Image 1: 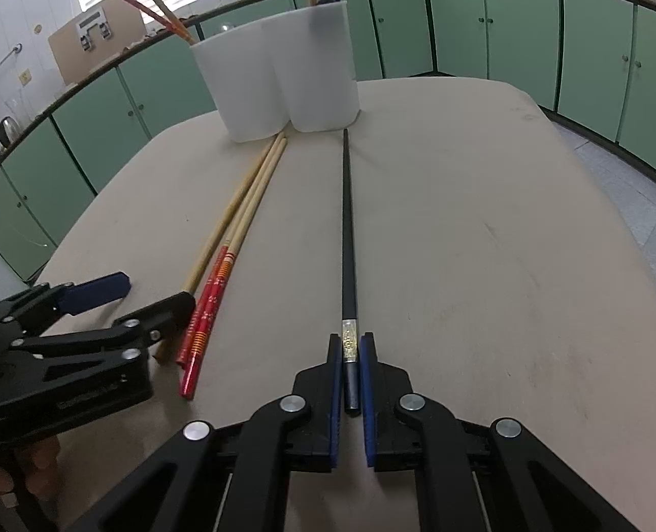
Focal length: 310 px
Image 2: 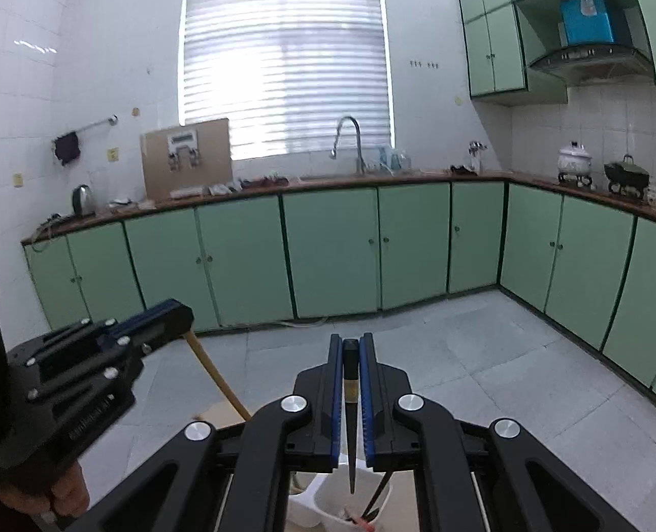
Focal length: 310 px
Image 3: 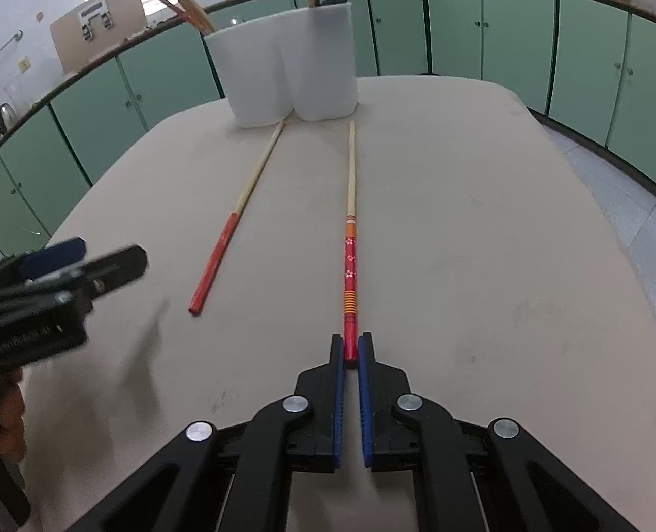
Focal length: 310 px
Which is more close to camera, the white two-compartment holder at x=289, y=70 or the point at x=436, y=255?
point at x=436, y=255

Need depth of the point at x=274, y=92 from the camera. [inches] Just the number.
11

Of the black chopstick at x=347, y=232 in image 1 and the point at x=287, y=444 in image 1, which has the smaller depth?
point at x=287, y=444 in image 1

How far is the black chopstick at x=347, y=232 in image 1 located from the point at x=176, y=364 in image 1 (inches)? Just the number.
5

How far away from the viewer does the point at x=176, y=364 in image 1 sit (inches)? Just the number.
6

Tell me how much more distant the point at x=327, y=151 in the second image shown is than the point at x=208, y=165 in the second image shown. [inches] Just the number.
16

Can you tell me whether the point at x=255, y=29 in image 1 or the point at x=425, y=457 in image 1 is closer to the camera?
point at x=425, y=457 in image 1

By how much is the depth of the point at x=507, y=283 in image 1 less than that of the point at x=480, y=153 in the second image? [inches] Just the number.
79

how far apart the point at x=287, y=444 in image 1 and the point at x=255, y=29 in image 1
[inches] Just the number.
11

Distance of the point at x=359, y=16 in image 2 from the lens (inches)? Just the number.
65

